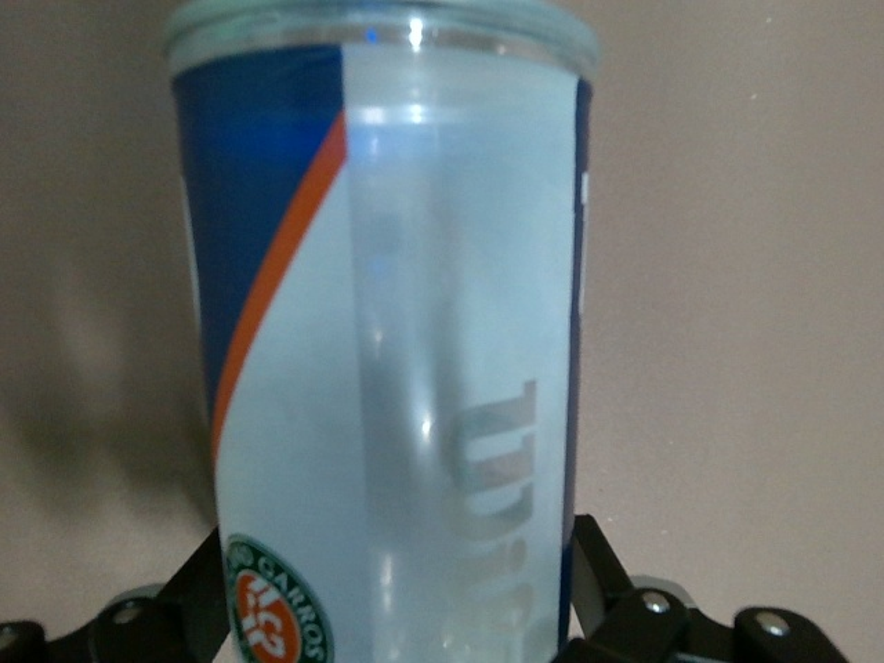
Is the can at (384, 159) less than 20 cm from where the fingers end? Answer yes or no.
Yes
